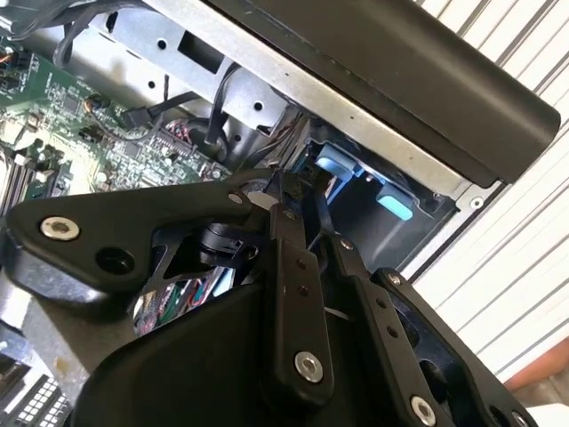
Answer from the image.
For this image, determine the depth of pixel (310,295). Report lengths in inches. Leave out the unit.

3.2

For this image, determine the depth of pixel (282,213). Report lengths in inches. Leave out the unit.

4.6

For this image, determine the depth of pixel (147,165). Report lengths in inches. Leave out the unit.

12.0

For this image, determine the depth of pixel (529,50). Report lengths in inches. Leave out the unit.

10.3

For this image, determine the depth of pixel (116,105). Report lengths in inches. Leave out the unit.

11.3

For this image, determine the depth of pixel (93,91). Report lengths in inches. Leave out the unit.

11.1

